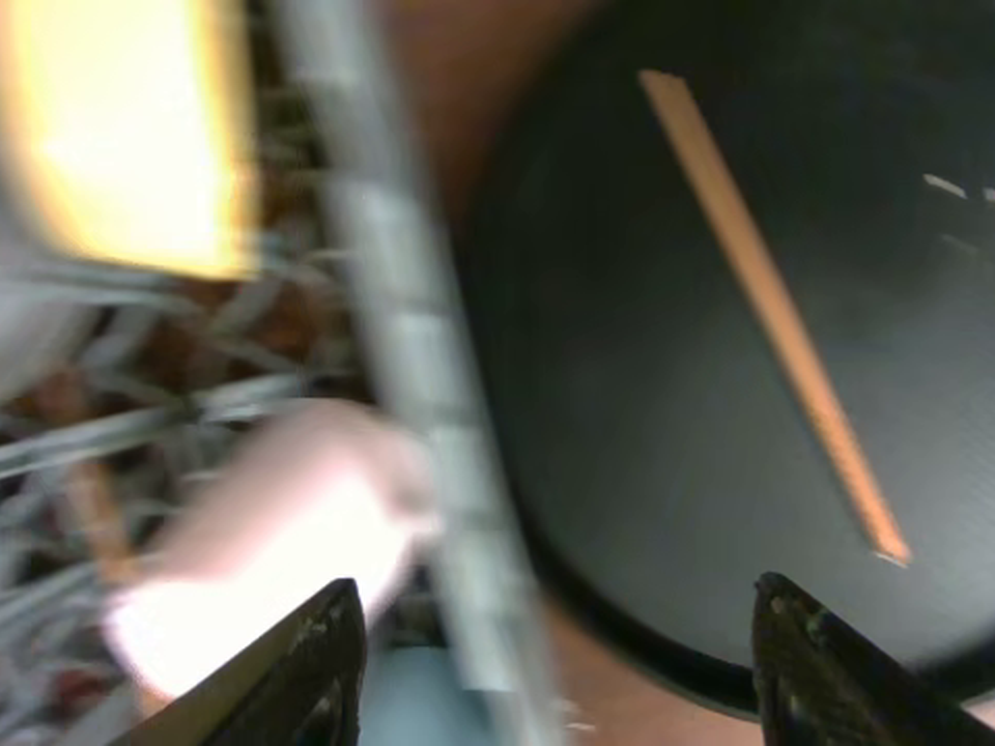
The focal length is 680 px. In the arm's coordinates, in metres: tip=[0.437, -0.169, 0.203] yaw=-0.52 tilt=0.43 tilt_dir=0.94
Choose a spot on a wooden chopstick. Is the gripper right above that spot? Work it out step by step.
Wooden chopstick: at (770, 311)
Where the gripper would land: (537, 437)
Offset right in the image ≈ 0.104 m
Offset up in the image ≈ 0.057 m
Image right, in the arm's axes = (cos(yaw), sin(yaw)) = (cos(-0.52), sin(-0.52)) = (0.868, -0.497)
Image up, in the arm's axes = (-sin(yaw), cos(yaw)) = (0.497, 0.868)
Move = offset right × image right + offset up × image up = 0.104 × (0.868, -0.497) + 0.057 × (0.497, 0.868) = (0.119, -0.002) m
New position = tip + move = (0.437, -0.169) + (0.119, -0.002) = (0.556, -0.171) m
Length of the move = √(0.119² + (-0.002)²) = 0.119 m
Lined up (within 0.02 m)? 0.119 ≥ 0.02, so no
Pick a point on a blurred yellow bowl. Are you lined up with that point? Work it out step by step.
Blurred yellow bowl: at (108, 133)
Where the gripper would land: (537, 437)
Offset right in the image ≈ -0.109 m
Offset up in the image ≈ 0.090 m
Image right, in the arm's axes = (cos(yaw), sin(yaw)) = (cos(-0.52), sin(-0.52)) = (0.868, -0.497)
Image up, in the arm's axes = (-sin(yaw), cos(yaw)) = (0.497, 0.868)
Move = offset right × image right + offset up × image up = -0.109 × (0.868, -0.497) + 0.090 × (0.497, 0.868) = (-0.050, 0.132) m
New position = tip + move = (0.437, -0.169) + (-0.050, 0.132) = (0.387, -0.037) m
Length of the move = √((-0.050)² + 0.132²) = 0.141 m
Lined up (within 0.02 m)? 0.141 ≥ 0.02, so no
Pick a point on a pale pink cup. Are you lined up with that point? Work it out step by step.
Pale pink cup: at (274, 541)
Where the gripper would land: (537, 437)
Offset right in the image ≈ -0.078 m
Offset up in the image ≈ -0.019 m
Image right, in the arm's axes = (cos(yaw), sin(yaw)) = (cos(-0.52), sin(-0.52)) = (0.868, -0.497)
Image up, in the arm's axes = (-sin(yaw), cos(yaw)) = (0.497, 0.868)
Move = offset right × image right + offset up × image up = -0.078 × (0.868, -0.497) + (-0.019) × (0.497, 0.868) = (-0.077, 0.022) m
New position = tip + move = (0.437, -0.169) + (-0.077, 0.022) = (0.360, -0.147) m
Length of the move = √((-0.077)² + 0.022²) = 0.080 m
Lined up (within 0.02 m)? 0.080 ≥ 0.02, so no
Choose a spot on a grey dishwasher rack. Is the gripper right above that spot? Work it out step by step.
Grey dishwasher rack: at (407, 417)
Where the gripper would land: (537, 437)
Offset right in the image ≈ -0.046 m
Offset up in the image ≈ 0.014 m
Image right, in the arm's axes = (cos(yaw), sin(yaw)) = (cos(-0.52), sin(-0.52)) = (0.868, -0.497)
Image up, in the arm's axes = (-sin(yaw), cos(yaw)) = (0.497, 0.868)
Move = offset right × image right + offset up × image up = -0.046 × (0.868, -0.497) + 0.014 × (0.497, 0.868) = (-0.033, 0.035) m
New position = tip + move = (0.437, -0.169) + (-0.033, 0.035) = (0.404, -0.134) m
Length of the move = √((-0.033)² + 0.035²) = 0.048 m
Lined up (within 0.02 m)? 0.048 ≥ 0.02, so no
